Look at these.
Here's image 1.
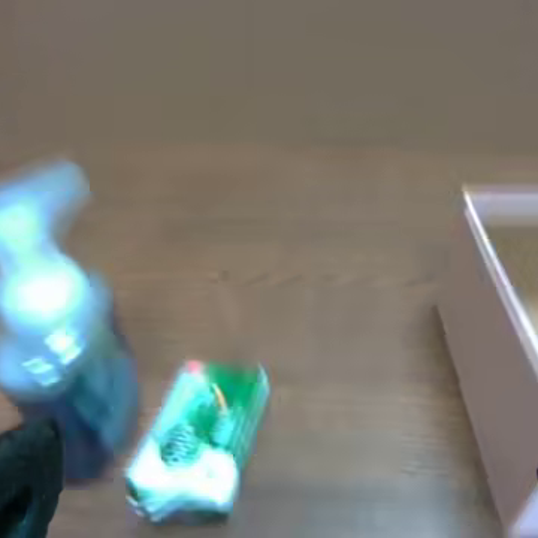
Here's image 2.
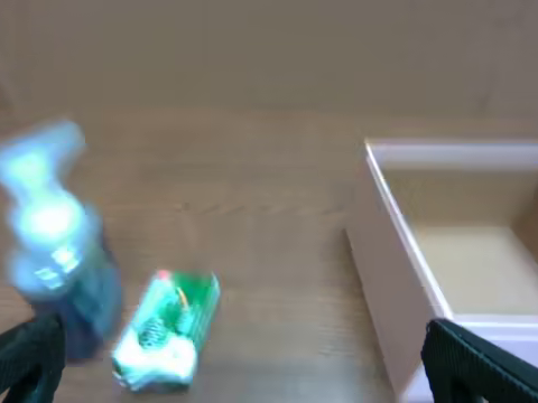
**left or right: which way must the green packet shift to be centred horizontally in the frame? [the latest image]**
right

